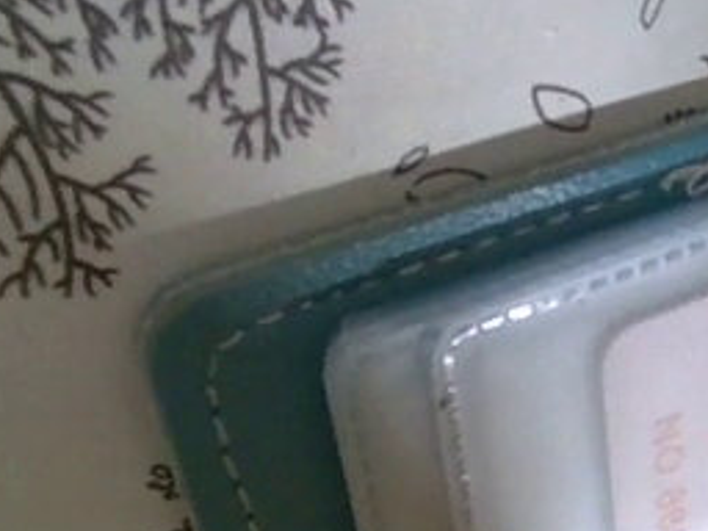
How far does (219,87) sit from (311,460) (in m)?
0.027

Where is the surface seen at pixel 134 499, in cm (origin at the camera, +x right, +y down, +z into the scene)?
(-1.5, 1.6, 7.6)

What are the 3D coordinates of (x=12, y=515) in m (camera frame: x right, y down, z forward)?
(-0.022, 0.016, 0.073)

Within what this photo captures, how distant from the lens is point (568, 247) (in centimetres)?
7.9

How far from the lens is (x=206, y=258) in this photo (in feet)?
0.236

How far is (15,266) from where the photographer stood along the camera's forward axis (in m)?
0.068

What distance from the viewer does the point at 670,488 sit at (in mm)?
85

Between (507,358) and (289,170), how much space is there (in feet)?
0.067

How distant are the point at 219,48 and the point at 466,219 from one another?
20 millimetres

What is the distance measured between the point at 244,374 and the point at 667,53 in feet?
0.127

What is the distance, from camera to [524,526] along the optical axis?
0.268ft

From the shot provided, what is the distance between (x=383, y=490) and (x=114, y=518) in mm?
19

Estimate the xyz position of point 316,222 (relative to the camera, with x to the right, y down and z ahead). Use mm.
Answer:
(-2, -3, 74)

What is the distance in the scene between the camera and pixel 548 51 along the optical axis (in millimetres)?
76

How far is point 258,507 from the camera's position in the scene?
7.7cm

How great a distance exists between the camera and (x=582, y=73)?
0.078 metres

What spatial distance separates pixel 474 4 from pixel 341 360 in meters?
0.025

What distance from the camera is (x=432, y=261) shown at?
7.6cm
